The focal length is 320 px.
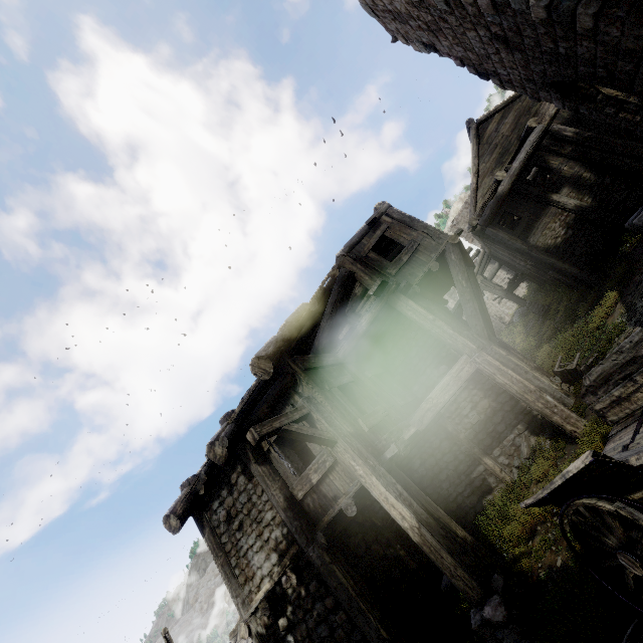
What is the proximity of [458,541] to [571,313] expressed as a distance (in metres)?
13.8

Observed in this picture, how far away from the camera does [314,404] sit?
5539 mm

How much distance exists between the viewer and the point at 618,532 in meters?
2.97

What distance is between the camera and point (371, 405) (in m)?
7.98

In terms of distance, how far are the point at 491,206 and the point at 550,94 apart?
510 centimetres

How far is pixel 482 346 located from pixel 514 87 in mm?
8839

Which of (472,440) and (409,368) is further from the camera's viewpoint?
(409,368)

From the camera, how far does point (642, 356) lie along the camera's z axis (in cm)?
362

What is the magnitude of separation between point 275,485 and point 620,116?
1340 centimetres

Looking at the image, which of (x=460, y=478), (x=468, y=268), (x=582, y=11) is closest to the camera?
(x=582, y=11)

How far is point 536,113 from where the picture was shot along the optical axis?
51.3 feet

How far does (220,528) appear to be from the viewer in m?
8.07

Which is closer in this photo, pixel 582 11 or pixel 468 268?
pixel 582 11

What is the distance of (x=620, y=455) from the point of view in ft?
11.0

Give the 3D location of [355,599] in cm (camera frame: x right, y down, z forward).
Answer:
(62, 512, 593)

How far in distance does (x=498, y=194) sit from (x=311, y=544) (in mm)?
15414

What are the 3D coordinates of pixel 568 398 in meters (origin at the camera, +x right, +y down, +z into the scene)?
(6.41, 2.00, 8.36)

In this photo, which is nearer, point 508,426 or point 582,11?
point 582,11

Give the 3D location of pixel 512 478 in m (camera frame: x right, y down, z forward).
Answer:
(5.29, 4.35, 8.89)

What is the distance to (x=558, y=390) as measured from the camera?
8.49 meters

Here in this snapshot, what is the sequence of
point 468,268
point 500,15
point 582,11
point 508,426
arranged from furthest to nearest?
point 468,268
point 508,426
point 500,15
point 582,11

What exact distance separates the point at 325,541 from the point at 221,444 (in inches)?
112

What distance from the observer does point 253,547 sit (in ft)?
24.4
